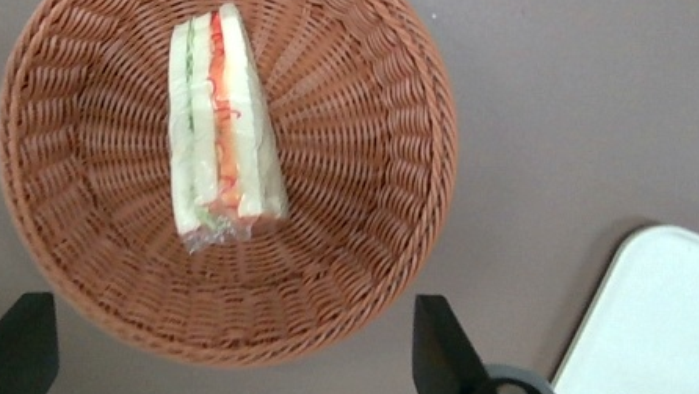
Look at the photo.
(1) I want to touch the sandwich. How should I move, in my own frame?
(1) left: 0.021 m, then up: 0.012 m, then forward: 0.173 m
(2) right: 0.021 m, then up: 0.012 m, then forward: 0.173 m
Solution: 1
(2) I want to touch the tray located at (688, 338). How should I move, in my own frame?
(1) left: 0.315 m, then down: 0.164 m, then forward: 0.262 m
(2) left: 0.315 m, then up: 0.164 m, then forward: 0.262 m
(3) right: 0.315 m, then down: 0.164 m, then forward: 0.262 m
(4) right: 0.315 m, then up: 0.164 m, then forward: 0.262 m
Solution: 3
(3) The basket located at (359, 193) sits on which side of the fingers, left or right?
(1) left
(2) right
Solution: 2
(4) The basket — how far ahead of the fingertips along the approach axis?
(1) 0.040 m
(2) 0.259 m
(3) 0.074 m
(4) 0.139 m
Solution: 2
